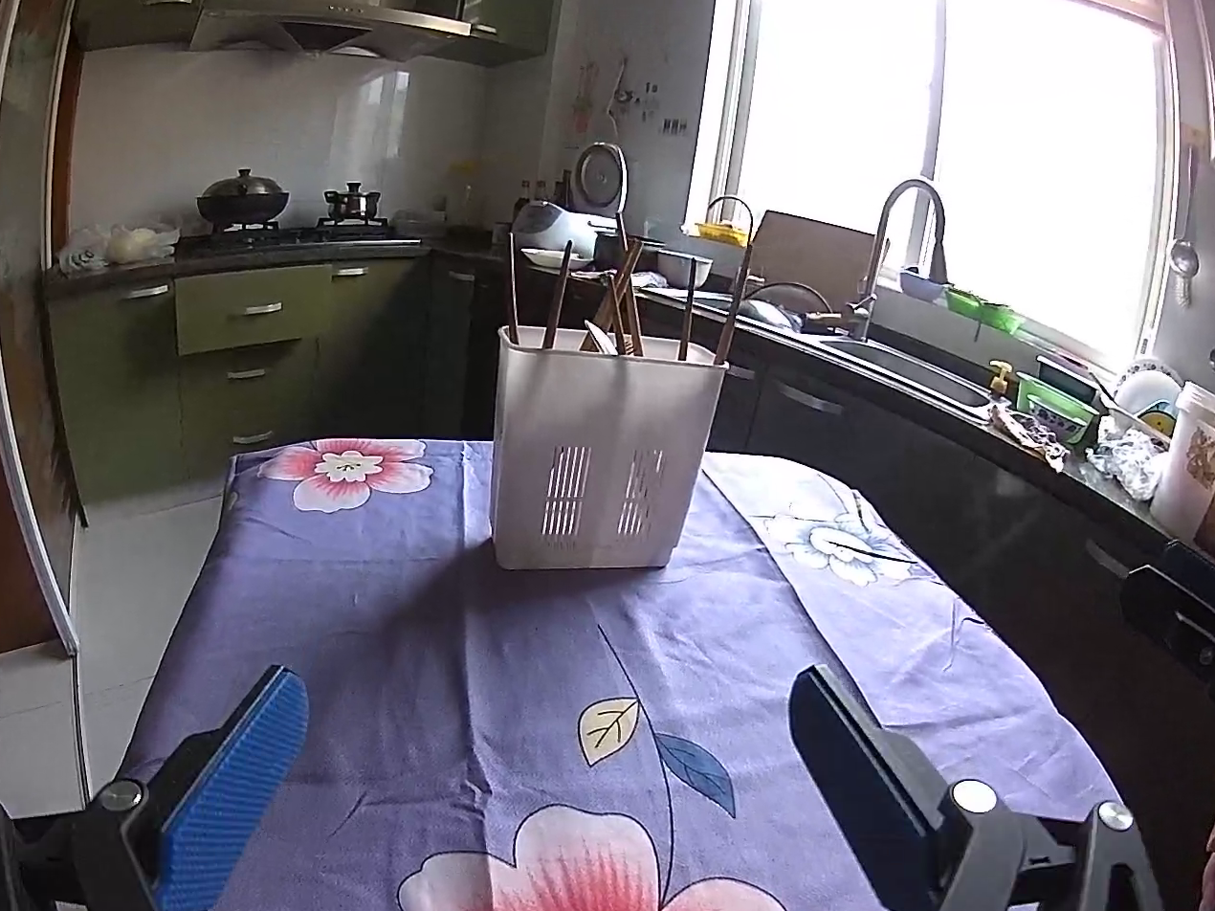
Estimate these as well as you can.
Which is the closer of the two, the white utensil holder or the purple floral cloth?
purple floral cloth
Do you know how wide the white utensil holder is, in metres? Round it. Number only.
0.14
